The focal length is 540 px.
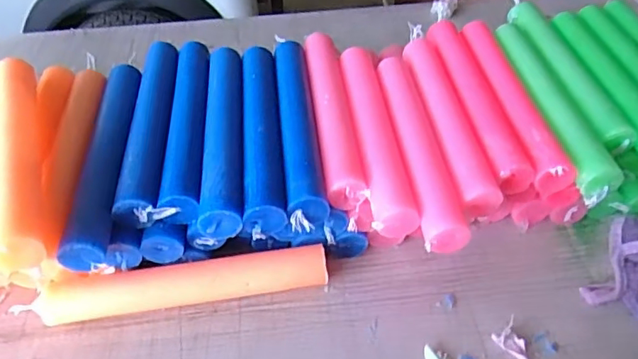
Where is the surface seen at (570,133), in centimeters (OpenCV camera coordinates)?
(18.2, -3.3, 39.0)

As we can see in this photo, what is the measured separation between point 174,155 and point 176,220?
50 millimetres

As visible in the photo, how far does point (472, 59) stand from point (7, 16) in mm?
1253

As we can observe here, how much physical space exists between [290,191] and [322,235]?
1.80 inches

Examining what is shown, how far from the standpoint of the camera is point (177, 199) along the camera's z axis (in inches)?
14.20

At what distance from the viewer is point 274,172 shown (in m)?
0.382

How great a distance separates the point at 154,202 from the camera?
363mm

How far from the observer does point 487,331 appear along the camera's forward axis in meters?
0.363

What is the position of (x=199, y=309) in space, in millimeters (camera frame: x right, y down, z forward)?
(-86, 93, 386)

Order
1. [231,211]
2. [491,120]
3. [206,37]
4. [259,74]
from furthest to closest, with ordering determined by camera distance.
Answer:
[206,37]
[259,74]
[491,120]
[231,211]

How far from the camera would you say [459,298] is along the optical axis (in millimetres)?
385

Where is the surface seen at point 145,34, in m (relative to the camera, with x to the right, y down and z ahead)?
(-0.208, -0.174, 0.647)

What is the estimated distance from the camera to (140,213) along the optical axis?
1.195ft

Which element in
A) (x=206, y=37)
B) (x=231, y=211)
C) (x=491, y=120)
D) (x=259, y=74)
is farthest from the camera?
(x=206, y=37)

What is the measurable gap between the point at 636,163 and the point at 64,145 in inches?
17.08

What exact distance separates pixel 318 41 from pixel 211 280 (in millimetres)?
243

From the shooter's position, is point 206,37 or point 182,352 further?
point 206,37

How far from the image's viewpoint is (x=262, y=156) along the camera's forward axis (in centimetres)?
39.1

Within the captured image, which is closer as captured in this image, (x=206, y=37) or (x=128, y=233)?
(x=128, y=233)

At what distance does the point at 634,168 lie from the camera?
0.412 m

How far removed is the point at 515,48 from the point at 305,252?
0.261 m

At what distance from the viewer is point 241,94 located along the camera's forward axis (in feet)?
1.457
